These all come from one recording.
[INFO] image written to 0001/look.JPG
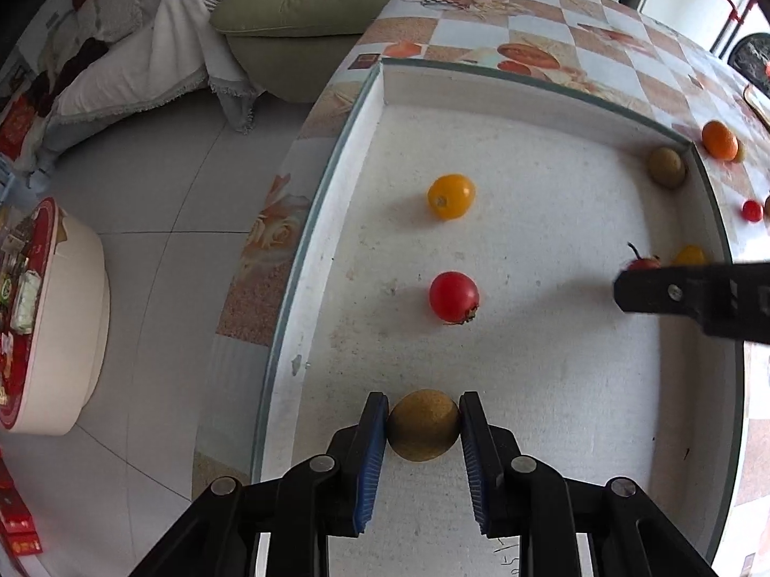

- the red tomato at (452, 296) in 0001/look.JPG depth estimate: 126 mm
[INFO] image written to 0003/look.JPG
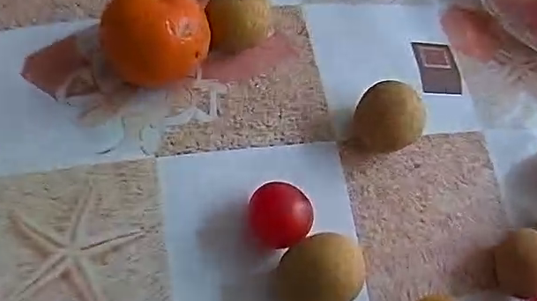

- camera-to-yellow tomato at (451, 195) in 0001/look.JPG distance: 138 mm
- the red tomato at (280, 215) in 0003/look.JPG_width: 22 mm
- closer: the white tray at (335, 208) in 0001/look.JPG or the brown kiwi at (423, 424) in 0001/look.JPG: the brown kiwi
